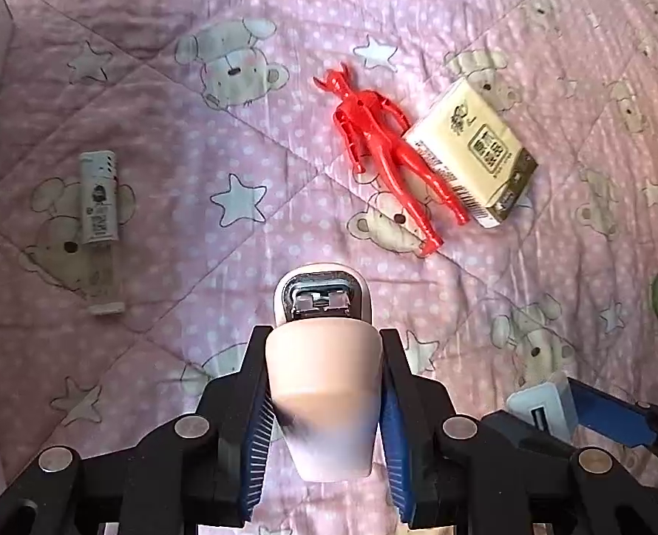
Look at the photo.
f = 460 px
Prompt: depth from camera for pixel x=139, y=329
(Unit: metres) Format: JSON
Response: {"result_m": 0.203}

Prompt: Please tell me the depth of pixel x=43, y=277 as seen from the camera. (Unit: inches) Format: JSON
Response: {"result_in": 7.6}

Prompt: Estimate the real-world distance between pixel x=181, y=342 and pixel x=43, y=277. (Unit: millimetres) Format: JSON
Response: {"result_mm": 77}

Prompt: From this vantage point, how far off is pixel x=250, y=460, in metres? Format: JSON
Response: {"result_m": 0.081}

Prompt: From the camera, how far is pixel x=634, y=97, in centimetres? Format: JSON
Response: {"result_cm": 34.6}

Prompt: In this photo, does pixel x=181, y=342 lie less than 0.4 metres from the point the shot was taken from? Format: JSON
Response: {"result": true}

